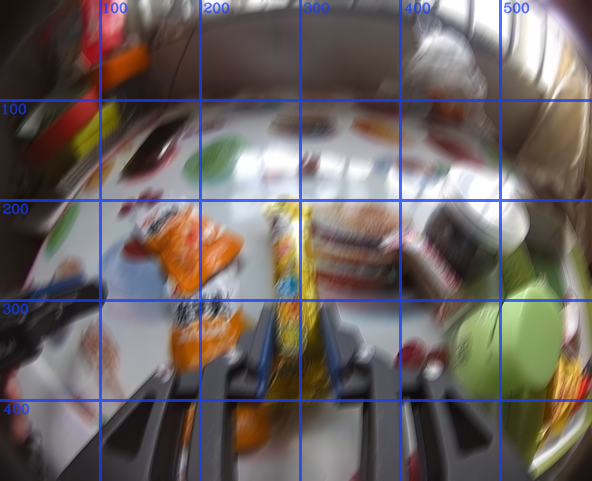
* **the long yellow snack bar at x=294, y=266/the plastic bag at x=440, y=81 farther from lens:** plastic bag
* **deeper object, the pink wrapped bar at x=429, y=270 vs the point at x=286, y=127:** point at x=286, y=127
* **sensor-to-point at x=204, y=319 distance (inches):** 4.9
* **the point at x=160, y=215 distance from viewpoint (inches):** 7.2
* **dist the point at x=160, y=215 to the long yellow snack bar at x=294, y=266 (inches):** 5.7
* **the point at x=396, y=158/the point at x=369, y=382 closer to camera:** point at x=369, y=382
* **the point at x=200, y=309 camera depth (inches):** 5.0
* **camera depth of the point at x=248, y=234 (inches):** 6.7
